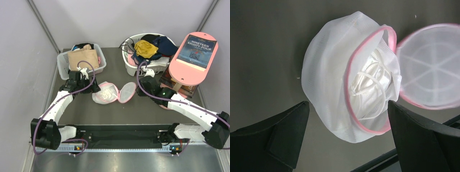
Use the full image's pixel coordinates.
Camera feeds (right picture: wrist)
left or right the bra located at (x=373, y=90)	right
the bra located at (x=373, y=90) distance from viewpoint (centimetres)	23
